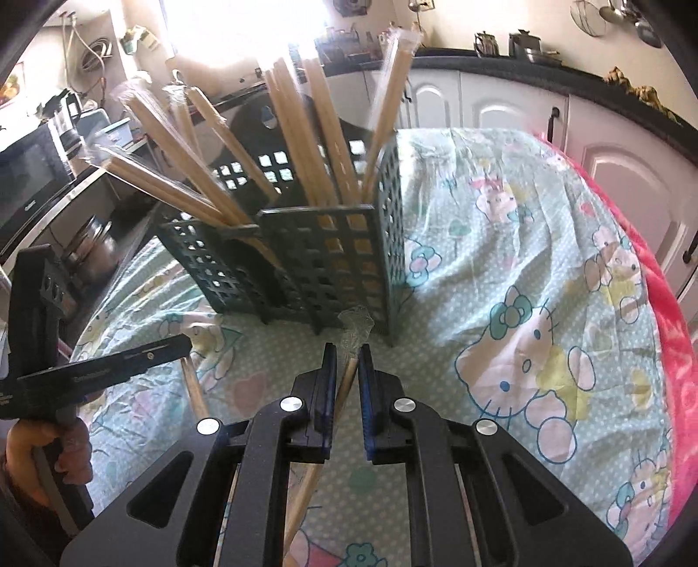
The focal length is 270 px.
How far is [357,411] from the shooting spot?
0.502ft

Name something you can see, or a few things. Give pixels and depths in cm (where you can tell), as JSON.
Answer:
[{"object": "pink blanket", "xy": [672, 327]}, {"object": "microwave", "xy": [31, 183]}, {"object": "green slotted utensil basket", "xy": [314, 253], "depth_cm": 14.1}, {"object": "cloth", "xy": [523, 261], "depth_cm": 20.0}]

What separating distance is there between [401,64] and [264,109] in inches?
3.79

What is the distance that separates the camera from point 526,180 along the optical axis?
0.934ft

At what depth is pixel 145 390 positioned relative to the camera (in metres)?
0.19

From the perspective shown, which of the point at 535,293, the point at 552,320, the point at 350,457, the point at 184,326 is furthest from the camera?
the point at 184,326

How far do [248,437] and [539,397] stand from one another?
0.17 m

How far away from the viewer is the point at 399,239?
17.6 centimetres

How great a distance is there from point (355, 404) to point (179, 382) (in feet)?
0.51

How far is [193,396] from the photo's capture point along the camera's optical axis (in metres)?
0.16

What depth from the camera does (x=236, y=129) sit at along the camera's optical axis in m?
0.17

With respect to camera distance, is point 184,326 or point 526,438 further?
point 184,326

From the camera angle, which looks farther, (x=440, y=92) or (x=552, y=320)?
(x=440, y=92)

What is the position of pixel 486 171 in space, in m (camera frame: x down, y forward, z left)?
(-0.162, 0.315, -0.196)

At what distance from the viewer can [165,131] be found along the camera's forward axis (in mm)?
111

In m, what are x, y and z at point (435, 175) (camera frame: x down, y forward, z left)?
(-0.149, 0.324, -0.119)

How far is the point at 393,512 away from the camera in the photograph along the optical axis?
106 mm

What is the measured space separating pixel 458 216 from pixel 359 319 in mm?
175
